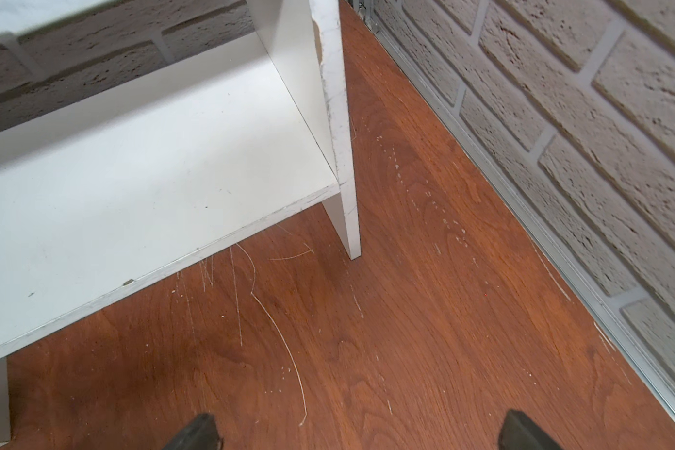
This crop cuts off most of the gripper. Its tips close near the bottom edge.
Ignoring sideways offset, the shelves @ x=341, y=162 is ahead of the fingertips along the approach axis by 12 centimeters.
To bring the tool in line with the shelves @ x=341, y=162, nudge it left.
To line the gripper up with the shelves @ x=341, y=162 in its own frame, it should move 2 centimeters to the left and 4 centimeters up.
